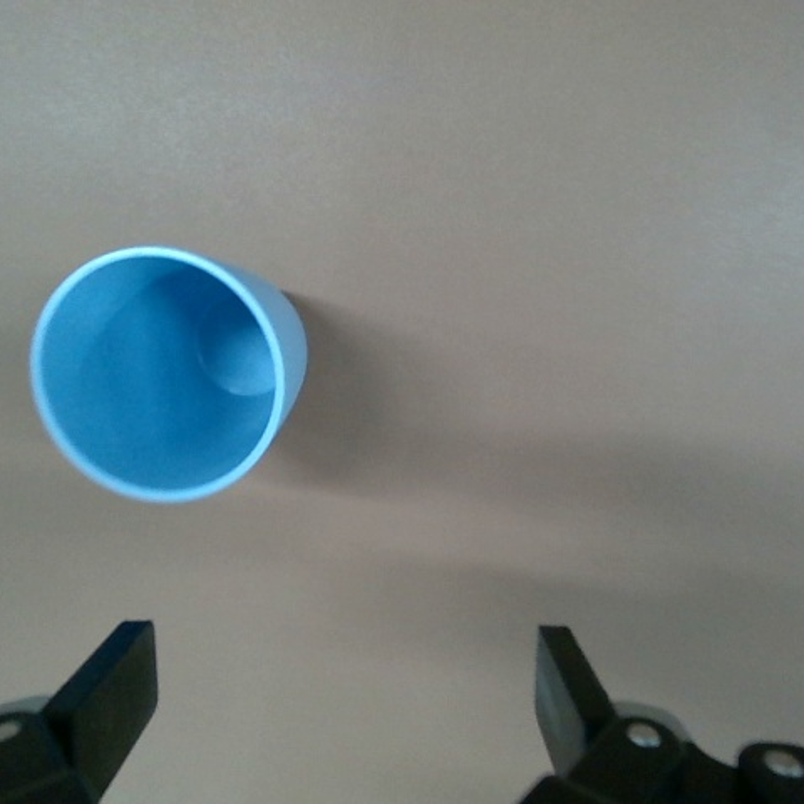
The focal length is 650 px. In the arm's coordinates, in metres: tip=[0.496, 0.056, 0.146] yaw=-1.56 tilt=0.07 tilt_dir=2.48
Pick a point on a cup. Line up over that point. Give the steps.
Cup: at (168, 355)
Going straight down, the gripper lands at: (381, 477)
Offset right in the image ≈ -0.089 m
Offset up in the image ≈ 0.062 m
Image right, in the arm's axes = (cos(yaw), sin(yaw)) = (cos(-1.56), sin(-1.56)) = (0.011, -1.000)
Image up, in the arm's axes = (-sin(yaw), cos(yaw)) = (1.000, 0.011)
Move = offset right · image right + offset up · image up = -0.089 · (0.011, -1.000) + 0.062 · (1.000, 0.011) = (0.061, 0.090) m
New position = tip + move = (0.496, 0.056) + (0.061, 0.090) = (0.557, 0.146) m
Distance to move = √(0.061² + 0.090²) = 0.109 m
Already lined up (within 0.02 m)? 0.109 ≥ 0.02, so no
